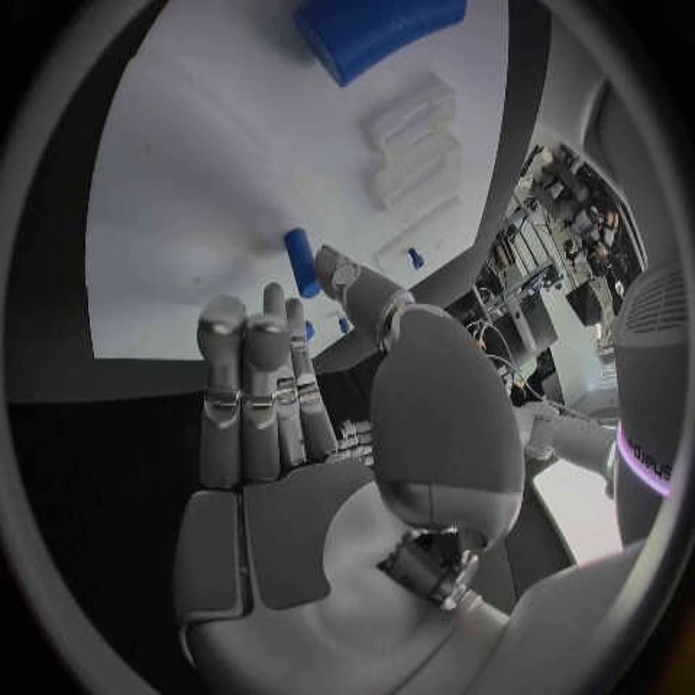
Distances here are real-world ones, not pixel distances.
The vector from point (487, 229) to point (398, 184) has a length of 25 cm.
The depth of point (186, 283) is 12 cm.
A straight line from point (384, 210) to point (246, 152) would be 12 cm long.
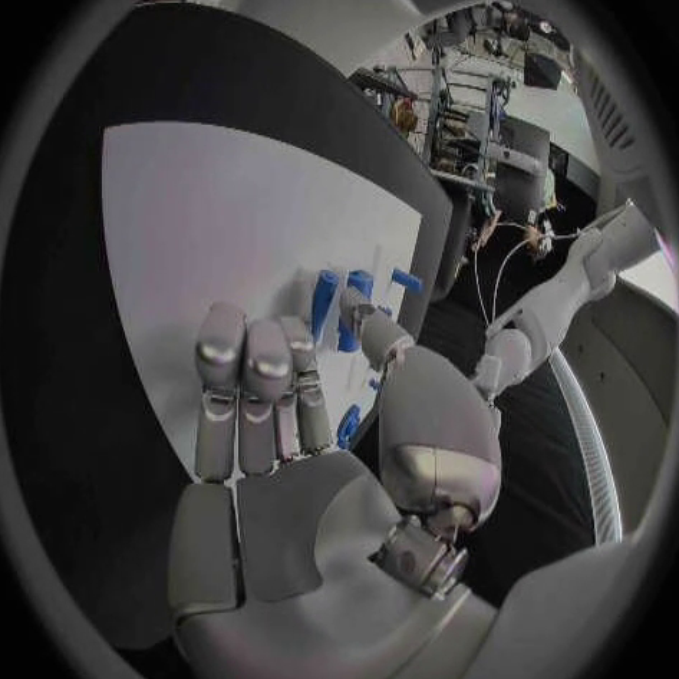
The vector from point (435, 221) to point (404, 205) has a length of 23 cm.
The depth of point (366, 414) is 48 cm.
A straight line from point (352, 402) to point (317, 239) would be 25 cm long.
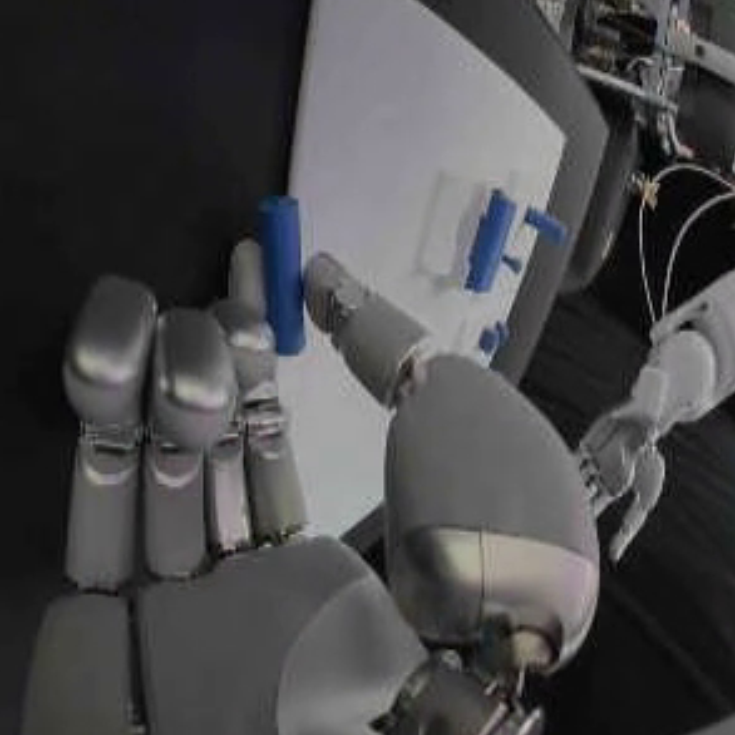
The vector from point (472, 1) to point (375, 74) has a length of 9 cm.
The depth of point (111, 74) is 6 cm.
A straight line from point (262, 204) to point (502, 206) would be 17 cm long.
